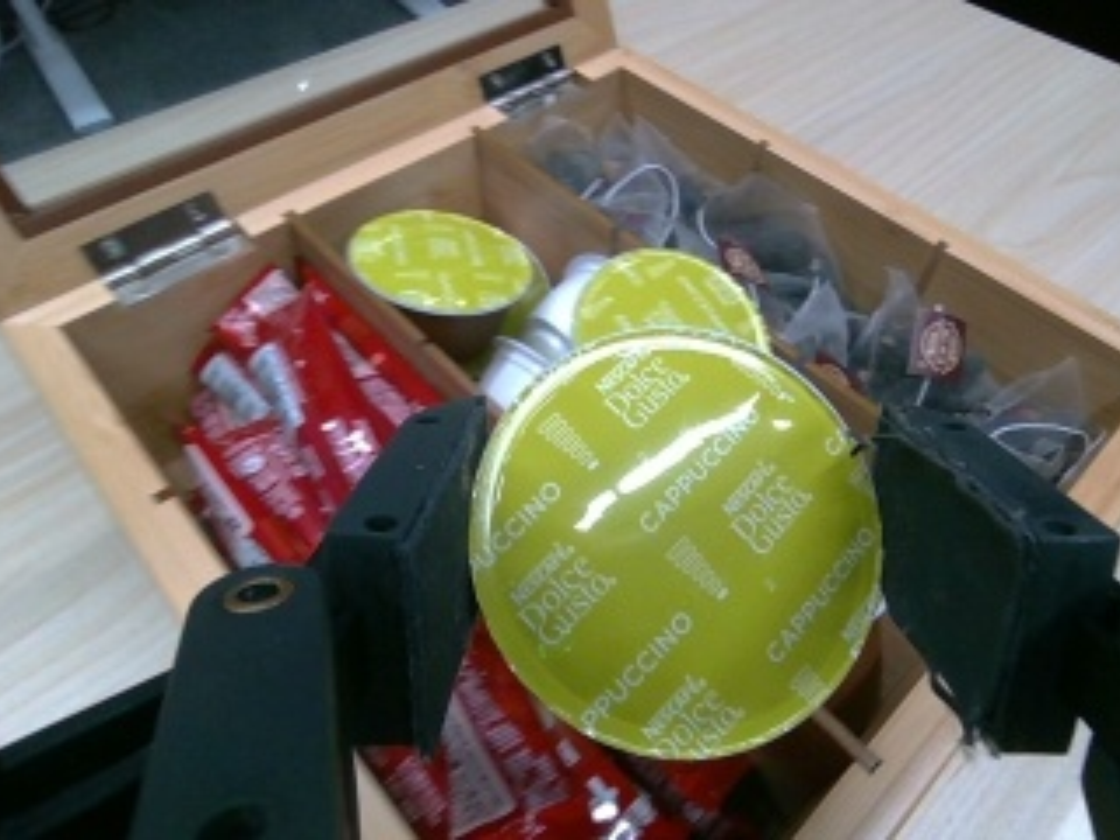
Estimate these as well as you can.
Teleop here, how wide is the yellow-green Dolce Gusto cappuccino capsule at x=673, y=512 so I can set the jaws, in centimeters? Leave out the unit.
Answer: 4.8
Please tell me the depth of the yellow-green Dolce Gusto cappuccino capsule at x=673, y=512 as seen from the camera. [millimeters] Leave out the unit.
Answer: 88
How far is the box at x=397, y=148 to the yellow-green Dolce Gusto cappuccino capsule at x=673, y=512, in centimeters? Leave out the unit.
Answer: 20.7
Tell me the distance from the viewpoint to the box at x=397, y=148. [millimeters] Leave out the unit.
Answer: 250
